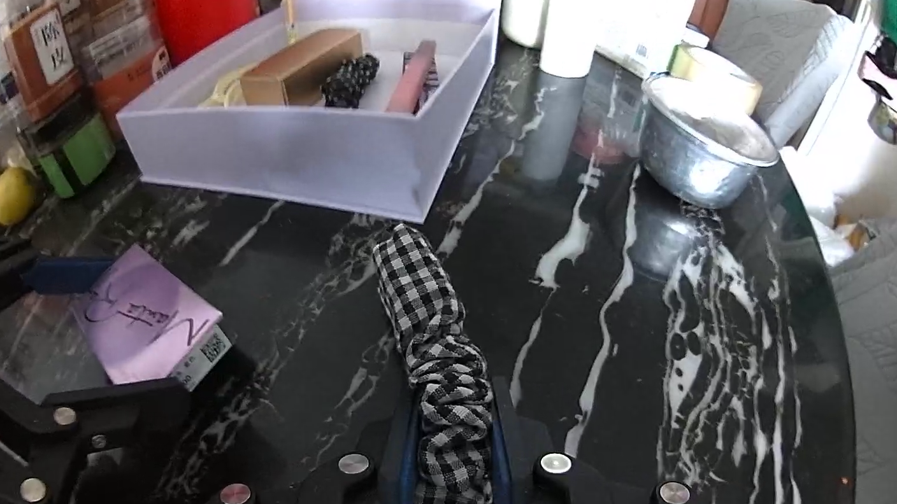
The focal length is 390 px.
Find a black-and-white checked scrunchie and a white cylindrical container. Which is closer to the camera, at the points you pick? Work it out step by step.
Black-and-white checked scrunchie: at (446, 371), depth ≈ 10.0 cm
White cylindrical container: at (581, 32), depth ≈ 28.4 cm
Depths: 10.0 < 28.4
Closer to the camera: black-and-white checked scrunchie
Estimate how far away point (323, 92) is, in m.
0.226
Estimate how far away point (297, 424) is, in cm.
13.1
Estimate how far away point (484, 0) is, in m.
0.274
